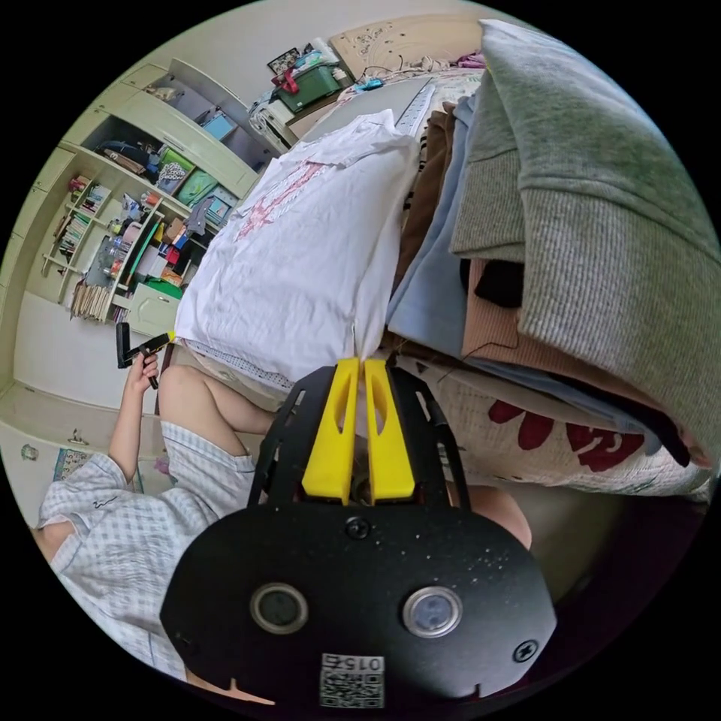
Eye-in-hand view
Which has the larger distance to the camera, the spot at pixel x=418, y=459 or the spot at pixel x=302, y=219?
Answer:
the spot at pixel x=302, y=219
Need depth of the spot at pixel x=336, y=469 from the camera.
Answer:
6.5 centimeters
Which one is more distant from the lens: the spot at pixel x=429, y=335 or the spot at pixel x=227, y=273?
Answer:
the spot at pixel x=227, y=273
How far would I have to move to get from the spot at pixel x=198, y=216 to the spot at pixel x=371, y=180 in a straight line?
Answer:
164.9 centimeters
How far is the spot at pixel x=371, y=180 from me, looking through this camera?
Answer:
21.7 centimeters
